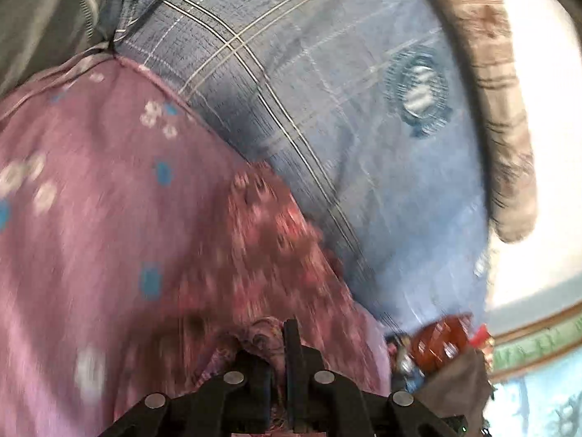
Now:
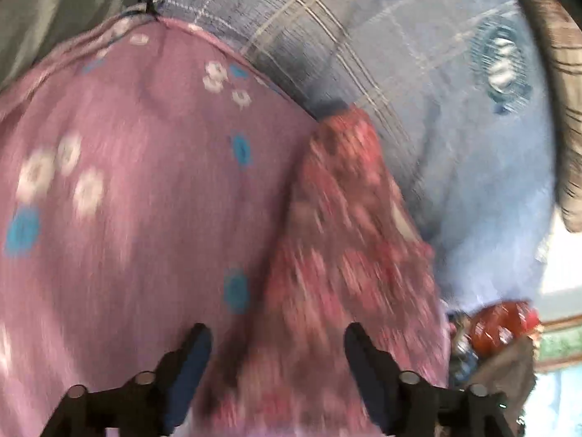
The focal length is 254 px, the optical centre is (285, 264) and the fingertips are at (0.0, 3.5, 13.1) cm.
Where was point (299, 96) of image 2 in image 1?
[224, 131]
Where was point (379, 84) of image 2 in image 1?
[295, 118]
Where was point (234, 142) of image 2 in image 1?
[158, 167]
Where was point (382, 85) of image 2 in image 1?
[297, 119]
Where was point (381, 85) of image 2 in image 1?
[296, 119]
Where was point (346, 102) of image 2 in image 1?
[265, 135]
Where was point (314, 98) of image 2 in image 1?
[236, 133]
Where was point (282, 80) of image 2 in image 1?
[210, 117]
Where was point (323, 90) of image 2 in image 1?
[244, 126]
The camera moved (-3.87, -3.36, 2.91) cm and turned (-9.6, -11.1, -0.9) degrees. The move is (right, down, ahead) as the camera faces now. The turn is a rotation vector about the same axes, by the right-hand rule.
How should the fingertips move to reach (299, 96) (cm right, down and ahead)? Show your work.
Match in image 1: (224, 131)
Lens distortion: too large to triangulate
Estimated depth ≈ 25.3 cm
Right of the camera ≈ 1.7 cm
Down from the camera ≈ -19.9 cm
Offset = (right, down, depth) − fingertips = (1.7, -19.9, 25.3) − (0.0, 3.5, 13.1) = (1.7, -23.4, 12.2) cm
Would closing now pinch that exact spot? no
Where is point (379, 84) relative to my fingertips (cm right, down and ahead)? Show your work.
Match in image 1: (295, 118)
Lens distortion: too large to triangulate
Estimated depth ≈ 21.3 cm
Right of the camera ≈ 10.4 cm
Down from the camera ≈ -19.7 cm
Offset = (right, down, depth) − fingertips = (10.4, -19.7, 21.3) − (0.0, 3.5, 13.1) = (10.4, -23.2, 8.2) cm
Would closing now pinch that exact spot? no
